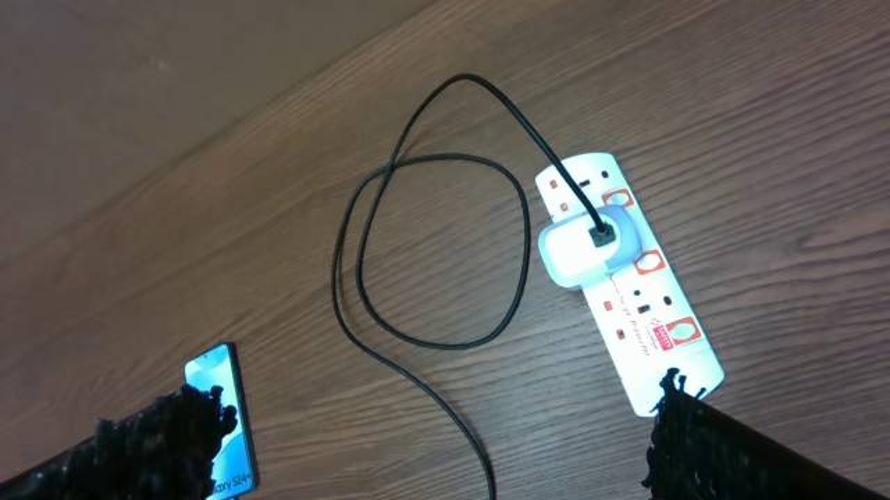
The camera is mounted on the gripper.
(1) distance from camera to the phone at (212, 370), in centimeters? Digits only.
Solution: 50.5
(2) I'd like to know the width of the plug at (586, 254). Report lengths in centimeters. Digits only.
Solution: 6.9
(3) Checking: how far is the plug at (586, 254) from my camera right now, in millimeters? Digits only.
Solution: 323
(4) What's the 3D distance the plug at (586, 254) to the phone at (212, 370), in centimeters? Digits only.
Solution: 42.6
